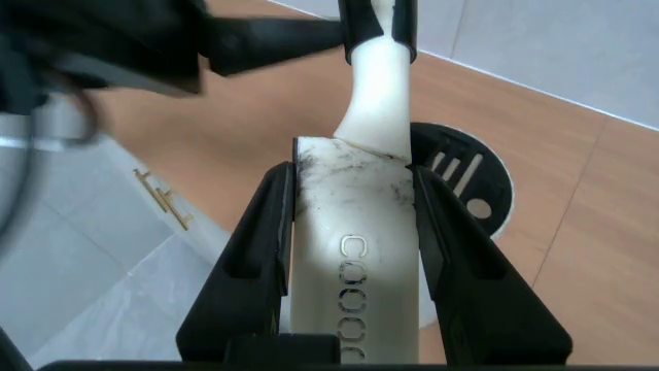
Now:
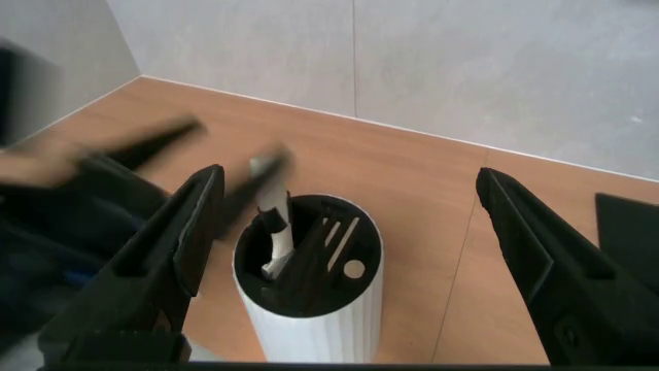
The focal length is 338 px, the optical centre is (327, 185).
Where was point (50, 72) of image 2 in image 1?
out of view
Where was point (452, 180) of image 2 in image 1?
[558, 145]
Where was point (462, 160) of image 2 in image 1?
[574, 124]
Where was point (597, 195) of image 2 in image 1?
out of view
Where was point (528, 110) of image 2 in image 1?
out of view
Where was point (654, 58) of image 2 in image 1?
out of view
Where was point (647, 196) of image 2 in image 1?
out of view
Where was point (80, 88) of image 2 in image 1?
out of view
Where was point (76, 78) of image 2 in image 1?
out of view
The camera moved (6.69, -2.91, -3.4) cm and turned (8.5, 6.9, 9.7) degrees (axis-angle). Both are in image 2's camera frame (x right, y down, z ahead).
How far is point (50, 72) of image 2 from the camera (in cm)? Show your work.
Same point in image 1: out of view, so can't triangulate
Estimated depth ≈ 87.3 cm
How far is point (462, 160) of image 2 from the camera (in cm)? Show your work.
Same point in image 1: (574, 124)
Lens distortion: small
With the camera's turn undone = (574, 124) rotated by (-8.5, -6.9, -9.7) degrees = (504, 144)
Parallax in x = 504 − 462 = 42 px
Pixels from centre = 504 − 327 = 177 px
Depth = (focal length × move right − pixels from centre × move ahead) / parallax = (338 × 6.69 − 177 × (-3.4)) / 42 = (2261.22 − (-601.8)) / 42 = 2863.02 / 42 = 68.2 cm
